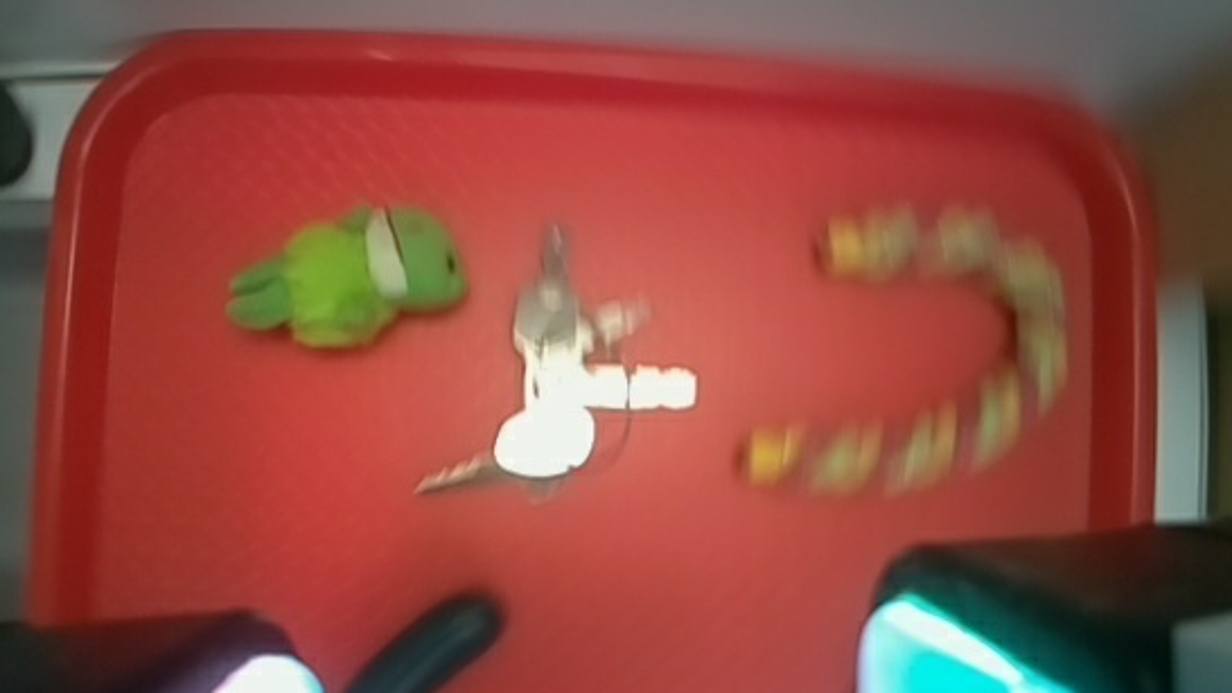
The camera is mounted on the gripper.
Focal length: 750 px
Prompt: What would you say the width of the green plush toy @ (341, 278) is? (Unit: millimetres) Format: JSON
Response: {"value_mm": 41}

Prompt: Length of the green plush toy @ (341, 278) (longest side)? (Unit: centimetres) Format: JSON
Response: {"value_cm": 7.6}

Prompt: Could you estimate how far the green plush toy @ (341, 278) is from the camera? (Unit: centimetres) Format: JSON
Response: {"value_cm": 23.9}

